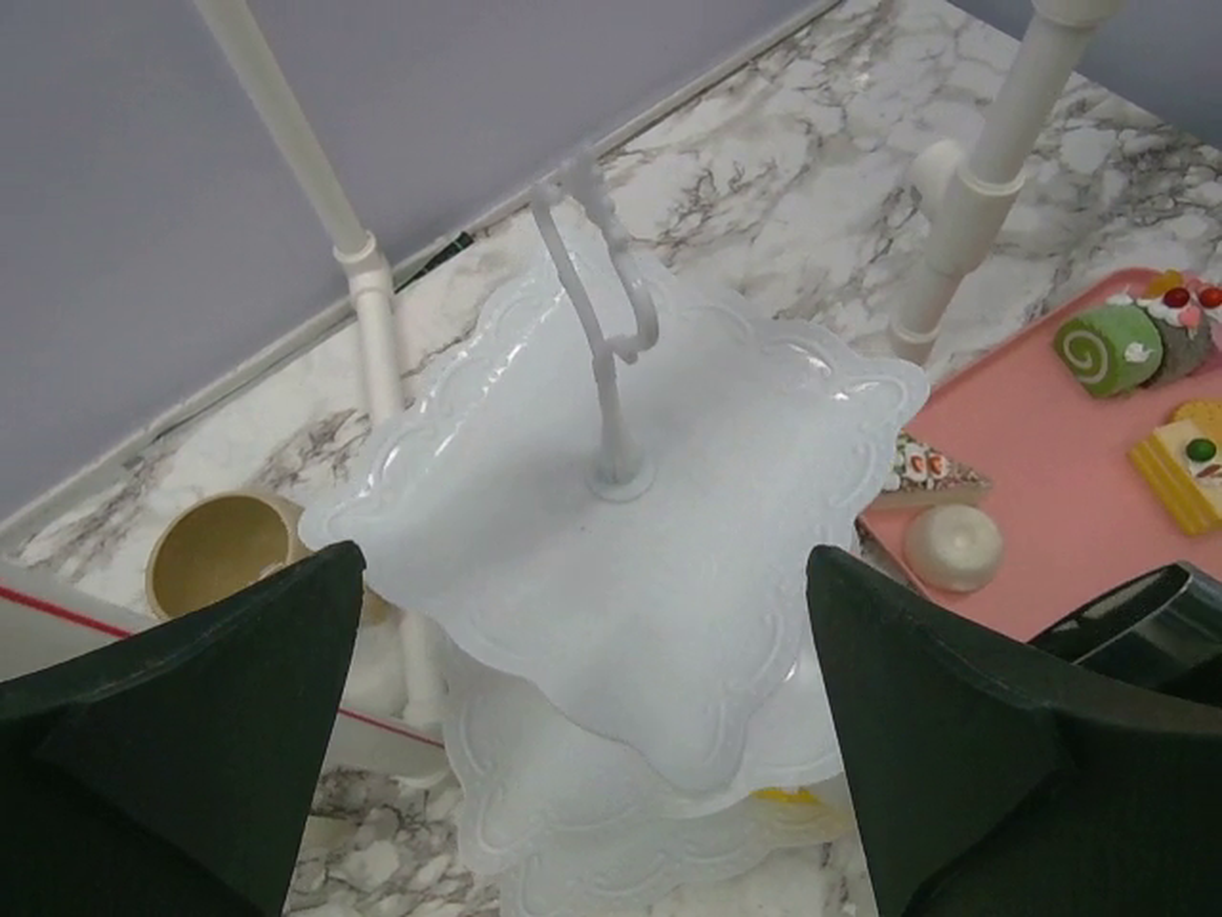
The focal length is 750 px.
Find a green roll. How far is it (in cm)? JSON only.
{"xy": [1110, 344], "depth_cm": 48.0}
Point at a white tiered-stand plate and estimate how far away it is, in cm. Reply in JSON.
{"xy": [652, 612], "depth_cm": 21.4}
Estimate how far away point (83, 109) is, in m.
0.41
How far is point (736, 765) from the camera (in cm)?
19.4
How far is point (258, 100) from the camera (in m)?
0.44
